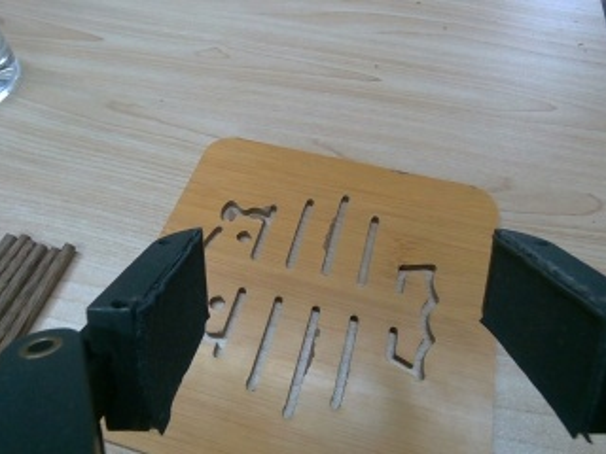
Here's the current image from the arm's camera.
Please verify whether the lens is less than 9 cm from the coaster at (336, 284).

No.

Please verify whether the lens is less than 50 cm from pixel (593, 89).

Yes.

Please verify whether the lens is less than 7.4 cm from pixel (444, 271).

No.

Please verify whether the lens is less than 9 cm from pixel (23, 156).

No.

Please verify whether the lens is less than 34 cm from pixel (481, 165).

Yes.

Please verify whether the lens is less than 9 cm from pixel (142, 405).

Yes.

